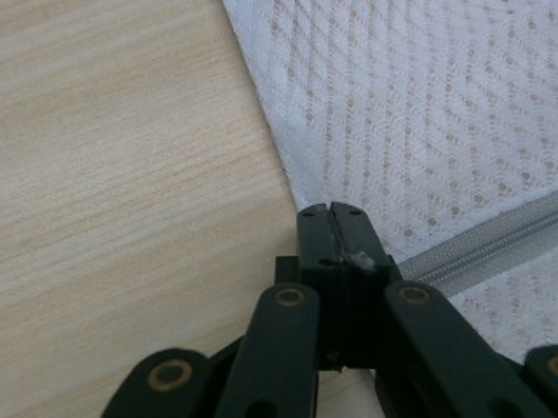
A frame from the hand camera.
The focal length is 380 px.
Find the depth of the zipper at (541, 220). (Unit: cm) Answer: Roughly 12.2 centimetres from the viewpoint.
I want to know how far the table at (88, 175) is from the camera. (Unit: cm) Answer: It's 11.5 centimetres away.
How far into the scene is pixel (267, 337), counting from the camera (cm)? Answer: Close to 5.7 centimetres.
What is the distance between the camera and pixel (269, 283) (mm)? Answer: Estimated at 117 millimetres.
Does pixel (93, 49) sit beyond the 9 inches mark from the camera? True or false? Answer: false
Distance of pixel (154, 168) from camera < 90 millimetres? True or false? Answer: false
